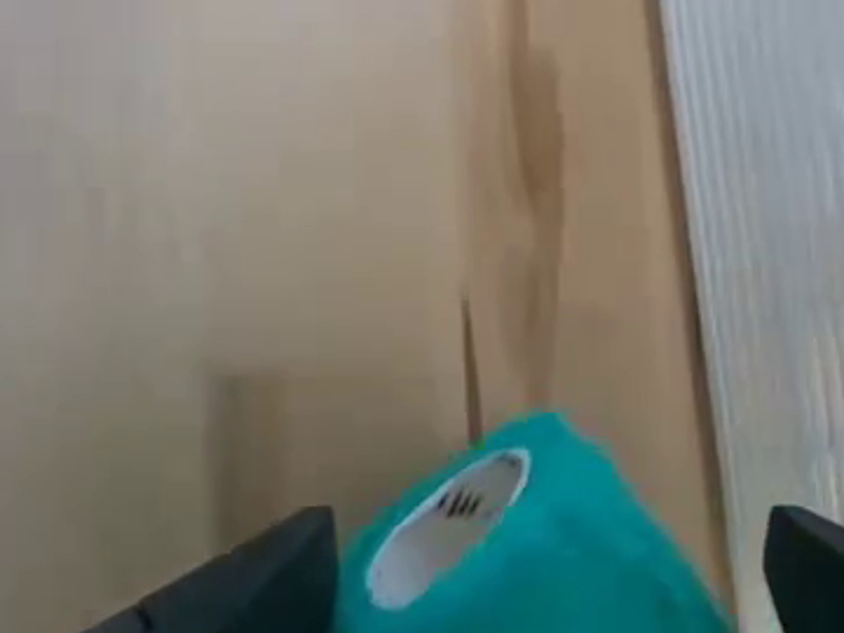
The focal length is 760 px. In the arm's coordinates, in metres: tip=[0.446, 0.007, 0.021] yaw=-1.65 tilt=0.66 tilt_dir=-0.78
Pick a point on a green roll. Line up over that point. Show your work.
Green roll: at (552, 622)
Spot straight below the gripper: (484, 543)
Offset right in the image ≈ -0.014 m (measured parallel to the ground, though from here the point appears right of the landing spot)
Offset up in the image ≈ -0.007 m
Image right, in the arm's axes = (cos(yaw), sin(yaw)) = (cos(-1.65), sin(-1.65)) = (-0.079, -0.997)
Image up, in the arm's axes = (-sin(yaw), cos(yaw)) = (0.997, -0.079)
Move = offset right × image right + offset up × image up = -0.014 × (-0.079, -0.997) + (-0.007) × (0.997, -0.079) = (-0.006, 0.015) m
Target = tip + move = (0.446, 0.007) + (-0.006, 0.015) = (0.440, 0.022) m
Length of the move = √((-0.006)² + 0.015²) = 0.016 m
Lined up to begin with (within 0.02 m)? 0.016 < 0.02, so yes
